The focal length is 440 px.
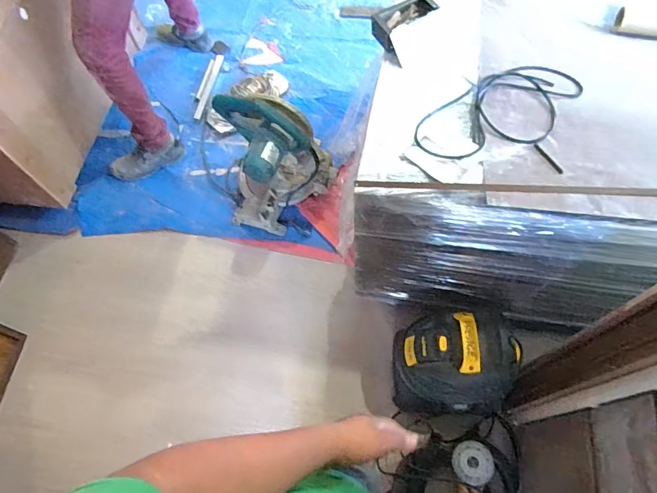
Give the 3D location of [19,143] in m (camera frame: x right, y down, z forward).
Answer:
(-0.990, -0.329, 1.408)

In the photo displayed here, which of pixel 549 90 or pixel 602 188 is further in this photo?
pixel 549 90

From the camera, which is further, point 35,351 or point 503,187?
point 35,351

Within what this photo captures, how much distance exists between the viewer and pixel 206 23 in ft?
7.528

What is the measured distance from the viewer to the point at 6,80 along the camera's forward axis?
134.9 cm

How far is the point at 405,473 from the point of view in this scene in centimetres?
122.2

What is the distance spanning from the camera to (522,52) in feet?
3.825

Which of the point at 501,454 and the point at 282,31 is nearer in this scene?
the point at 501,454

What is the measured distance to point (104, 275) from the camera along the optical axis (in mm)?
1638

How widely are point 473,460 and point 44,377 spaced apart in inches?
56.30

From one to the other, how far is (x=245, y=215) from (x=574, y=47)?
1153 mm

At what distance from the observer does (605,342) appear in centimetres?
82.9

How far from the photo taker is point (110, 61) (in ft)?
4.772

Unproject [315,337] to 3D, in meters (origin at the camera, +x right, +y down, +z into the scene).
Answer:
(-0.044, 0.314, 1.517)

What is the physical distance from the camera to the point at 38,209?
1.684 metres

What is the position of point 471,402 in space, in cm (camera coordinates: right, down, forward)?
(39.7, 43.2, 122.0)

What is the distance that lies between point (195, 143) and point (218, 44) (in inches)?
26.65

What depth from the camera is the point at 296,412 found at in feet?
4.746

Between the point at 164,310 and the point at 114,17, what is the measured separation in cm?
100.0

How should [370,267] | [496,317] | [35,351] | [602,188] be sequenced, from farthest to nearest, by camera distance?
1. [35,351]
2. [370,267]
3. [496,317]
4. [602,188]

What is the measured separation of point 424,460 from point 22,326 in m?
1.469

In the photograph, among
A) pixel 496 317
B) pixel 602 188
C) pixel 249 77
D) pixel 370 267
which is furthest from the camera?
pixel 249 77

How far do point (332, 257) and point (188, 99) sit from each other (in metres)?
1.147
